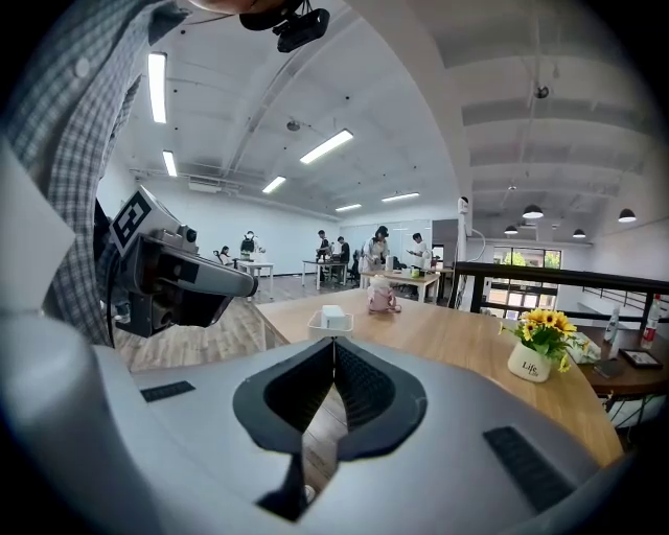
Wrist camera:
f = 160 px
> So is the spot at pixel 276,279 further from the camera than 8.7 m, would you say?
Nope
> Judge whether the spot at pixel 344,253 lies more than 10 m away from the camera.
Nope
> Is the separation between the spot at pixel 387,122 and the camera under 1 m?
Nope
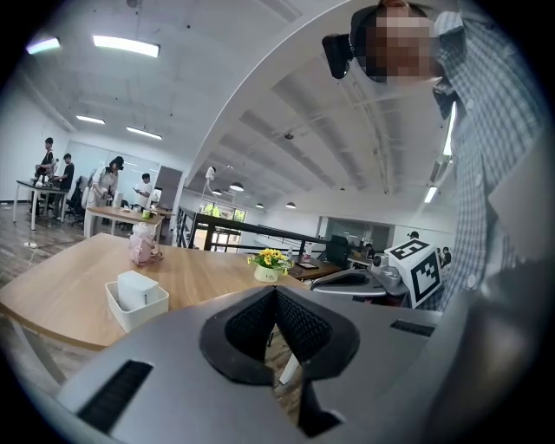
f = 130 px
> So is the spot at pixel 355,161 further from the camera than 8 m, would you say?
Nope
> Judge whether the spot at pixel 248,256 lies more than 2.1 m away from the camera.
Nope
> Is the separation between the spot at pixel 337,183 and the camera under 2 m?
Nope
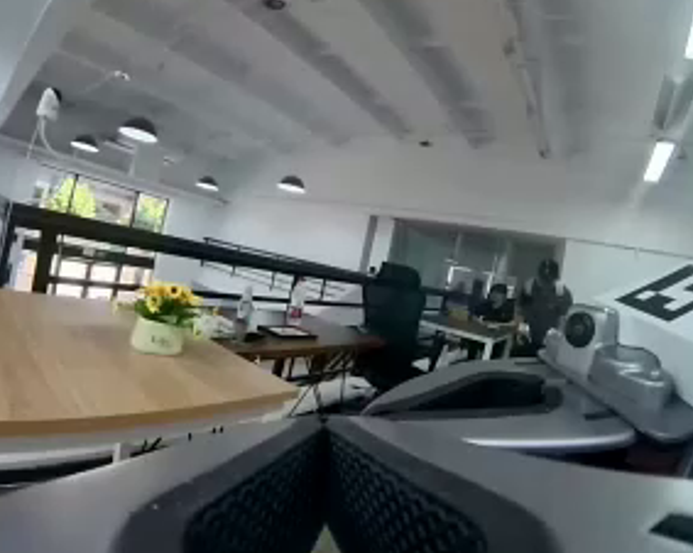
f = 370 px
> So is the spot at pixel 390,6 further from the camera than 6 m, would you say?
Nope
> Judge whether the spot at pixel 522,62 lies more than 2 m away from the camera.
Yep
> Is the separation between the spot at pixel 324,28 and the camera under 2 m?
Nope
